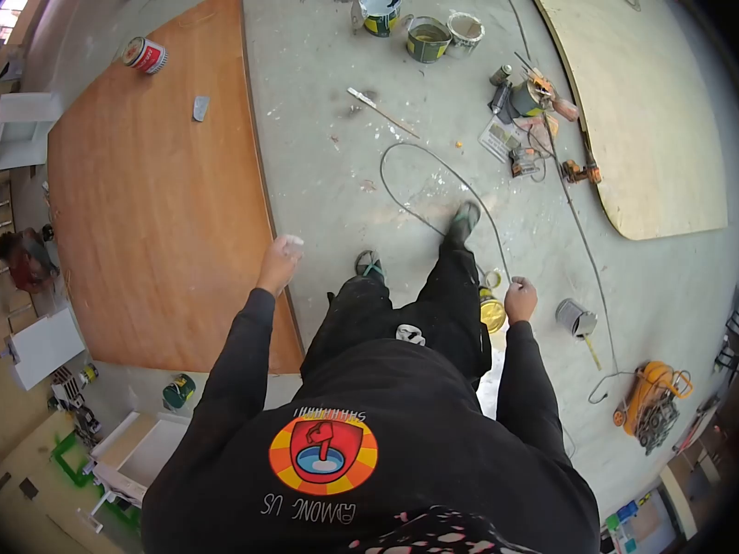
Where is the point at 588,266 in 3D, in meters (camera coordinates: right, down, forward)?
(1.185, -0.055, 1.202)

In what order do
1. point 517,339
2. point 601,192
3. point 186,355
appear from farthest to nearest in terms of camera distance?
1. point 186,355
2. point 601,192
3. point 517,339

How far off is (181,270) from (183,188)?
0.385 meters

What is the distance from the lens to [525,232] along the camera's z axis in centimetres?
120.8

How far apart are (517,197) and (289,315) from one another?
116.5 centimetres

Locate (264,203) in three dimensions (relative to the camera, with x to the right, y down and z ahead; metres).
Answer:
(-0.401, -0.284, 1.024)

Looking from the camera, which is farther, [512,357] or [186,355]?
[186,355]

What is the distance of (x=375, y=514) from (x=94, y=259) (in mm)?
1862

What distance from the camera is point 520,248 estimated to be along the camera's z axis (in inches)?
48.16

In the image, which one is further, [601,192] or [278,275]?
[601,192]

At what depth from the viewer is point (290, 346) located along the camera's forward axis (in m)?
1.208

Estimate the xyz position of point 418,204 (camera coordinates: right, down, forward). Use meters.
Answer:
(0.219, -0.319, 1.219)

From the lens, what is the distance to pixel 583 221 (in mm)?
1153

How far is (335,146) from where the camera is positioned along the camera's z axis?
3.779 feet

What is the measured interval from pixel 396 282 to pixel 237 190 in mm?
797

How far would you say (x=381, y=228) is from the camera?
1.254m

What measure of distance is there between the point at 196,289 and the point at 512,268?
1.493 metres

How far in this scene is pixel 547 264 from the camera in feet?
4.064

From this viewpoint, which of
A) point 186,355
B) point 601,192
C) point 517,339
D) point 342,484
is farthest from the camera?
point 186,355

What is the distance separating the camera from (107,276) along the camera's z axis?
1.107 meters

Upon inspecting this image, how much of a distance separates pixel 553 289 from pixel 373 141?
1.140 meters

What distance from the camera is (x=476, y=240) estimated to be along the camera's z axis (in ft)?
4.040

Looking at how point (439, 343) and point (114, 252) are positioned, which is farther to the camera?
point (114, 252)
